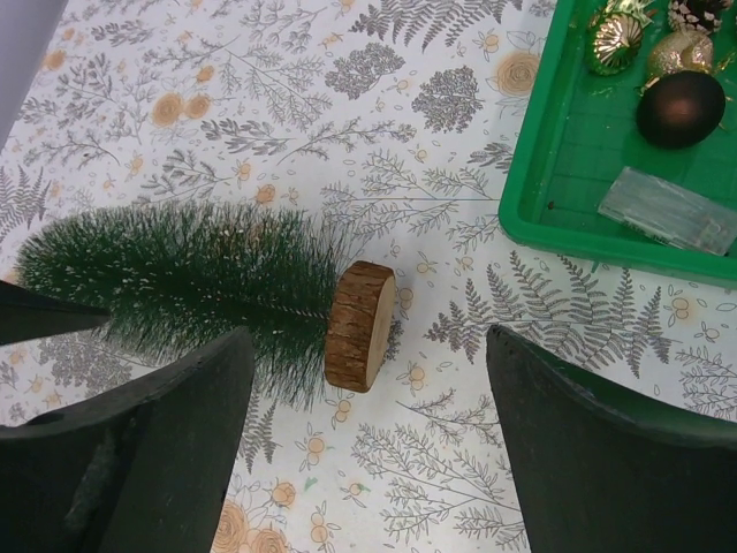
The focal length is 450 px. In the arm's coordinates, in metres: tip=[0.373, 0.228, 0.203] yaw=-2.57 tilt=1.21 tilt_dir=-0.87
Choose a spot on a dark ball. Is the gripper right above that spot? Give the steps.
Dark ball: pixel (682, 108)
Where the gripper would land: (459, 386)
Error right in the image ≈ 0.156 m
Error up in the image ≈ 0.159 m
Image right, in the arm's axes = (cos(yaw), sin(yaw)) = (cos(-2.57), sin(-2.57)) = (-0.841, -0.541)
Image up, in the arm's axes = (-sin(yaw), cos(yaw)) = (0.541, -0.841)
Move = error right × image right + error up × image up = 0.156 × (-0.841, -0.541) + 0.159 × (0.541, -0.841) = (-0.045, -0.218) m
Target = tip + move = (0.373, 0.228) + (-0.045, -0.218) = (0.328, 0.010) m
Distance to move = √((-0.045)² + (-0.218)²) = 0.223 m
Lined up (within 0.02 m)? 0.223 ≥ 0.02, so no
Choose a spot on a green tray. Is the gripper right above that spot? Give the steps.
Green tray: pixel (579, 137)
Where the gripper would land: (459, 386)
Error right in the image ≈ 0.102 m
Error up in the image ≈ 0.176 m
Image right, in the arm's axes = (cos(yaw), sin(yaw)) = (cos(-2.57), sin(-2.57)) = (-0.841, -0.541)
Image up, in the arm's axes = (-sin(yaw), cos(yaw)) = (0.541, -0.841)
Move = error right × image right + error up × image up = 0.102 × (-0.841, -0.541) + 0.176 × (0.541, -0.841) = (0.009, -0.203) m
Target = tip + move = (0.373, 0.228) + (0.009, -0.203) = (0.382, 0.025) m
Distance to move = √(0.009² + (-0.203)²) = 0.203 m
Lined up (within 0.02 m)? 0.203 ≥ 0.02, so no
